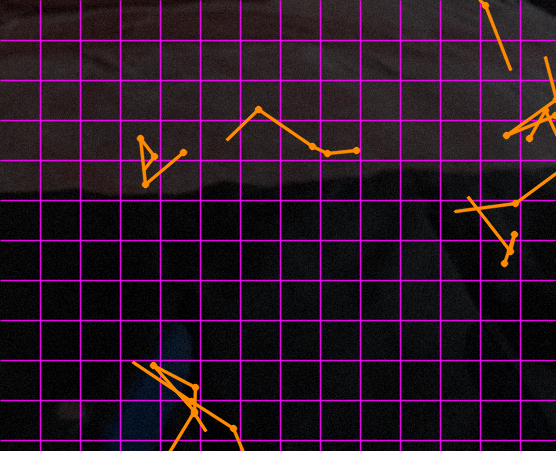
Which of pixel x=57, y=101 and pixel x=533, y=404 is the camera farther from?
Pixel x=57, y=101.
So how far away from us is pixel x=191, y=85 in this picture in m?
About 0.39 m.
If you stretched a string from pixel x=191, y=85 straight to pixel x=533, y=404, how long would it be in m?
About 0.39 m.
